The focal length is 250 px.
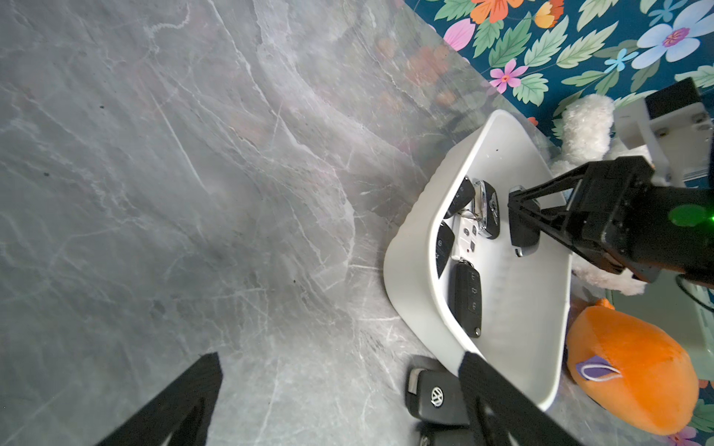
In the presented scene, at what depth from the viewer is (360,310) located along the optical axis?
195 mm

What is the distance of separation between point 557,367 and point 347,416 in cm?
16.9

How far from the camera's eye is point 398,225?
23.7 cm

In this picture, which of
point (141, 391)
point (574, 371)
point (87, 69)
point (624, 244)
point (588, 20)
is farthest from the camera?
point (588, 20)

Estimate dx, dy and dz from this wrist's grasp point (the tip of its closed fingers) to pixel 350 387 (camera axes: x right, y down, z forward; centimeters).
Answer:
(0.4, 5.8, 8.1)

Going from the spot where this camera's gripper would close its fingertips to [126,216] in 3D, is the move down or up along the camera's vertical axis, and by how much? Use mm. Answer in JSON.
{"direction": "up", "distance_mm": 55}

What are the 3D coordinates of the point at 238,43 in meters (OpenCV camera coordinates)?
(-0.085, -0.135, 0.198)

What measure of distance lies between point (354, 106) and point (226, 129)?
0.413ft

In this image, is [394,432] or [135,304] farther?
[394,432]

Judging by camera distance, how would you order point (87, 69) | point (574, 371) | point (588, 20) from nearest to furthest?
point (87, 69) → point (574, 371) → point (588, 20)

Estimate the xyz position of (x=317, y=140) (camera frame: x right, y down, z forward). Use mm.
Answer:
(-24, -68, 213)

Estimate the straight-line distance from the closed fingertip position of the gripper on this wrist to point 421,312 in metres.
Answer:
0.090

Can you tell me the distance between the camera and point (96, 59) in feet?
0.483

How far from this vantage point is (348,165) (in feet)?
0.733

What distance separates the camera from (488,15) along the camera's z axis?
0.375 metres

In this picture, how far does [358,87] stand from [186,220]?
0.657 feet

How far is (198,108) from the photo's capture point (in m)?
0.170

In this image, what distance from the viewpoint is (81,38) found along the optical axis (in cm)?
14.6

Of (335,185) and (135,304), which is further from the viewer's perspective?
(335,185)

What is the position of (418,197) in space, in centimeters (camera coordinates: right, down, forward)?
(7.1, -2.4, 24.0)

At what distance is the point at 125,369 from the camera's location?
4.79 inches

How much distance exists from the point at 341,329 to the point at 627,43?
0.593 m

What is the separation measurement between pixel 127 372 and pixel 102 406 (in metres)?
0.014

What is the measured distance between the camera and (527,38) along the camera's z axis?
39.7 centimetres

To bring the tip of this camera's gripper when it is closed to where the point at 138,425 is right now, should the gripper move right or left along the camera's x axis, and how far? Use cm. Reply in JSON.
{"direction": "left", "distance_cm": 5.2}

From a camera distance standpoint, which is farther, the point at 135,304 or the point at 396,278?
the point at 396,278

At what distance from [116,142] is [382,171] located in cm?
19.6
